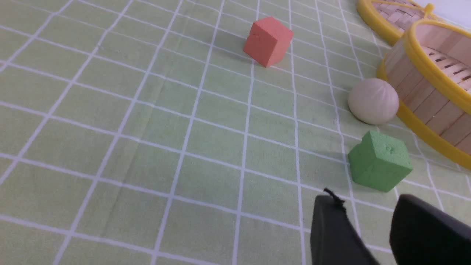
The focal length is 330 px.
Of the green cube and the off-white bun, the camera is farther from the off-white bun.
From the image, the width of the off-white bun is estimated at 5.1 centimeters.
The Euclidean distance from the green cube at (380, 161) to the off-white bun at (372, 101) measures 9.5 centimeters.
